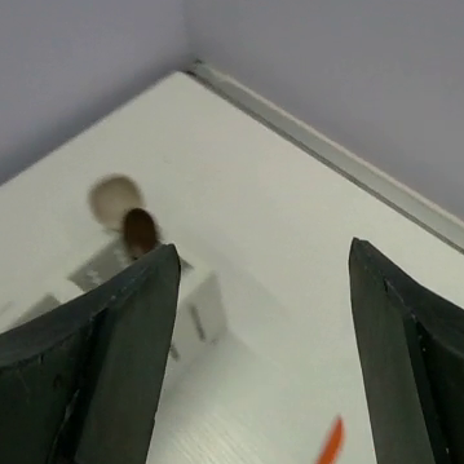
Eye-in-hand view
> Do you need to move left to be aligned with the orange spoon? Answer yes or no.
No.
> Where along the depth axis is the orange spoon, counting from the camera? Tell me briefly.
45.7 cm or so.
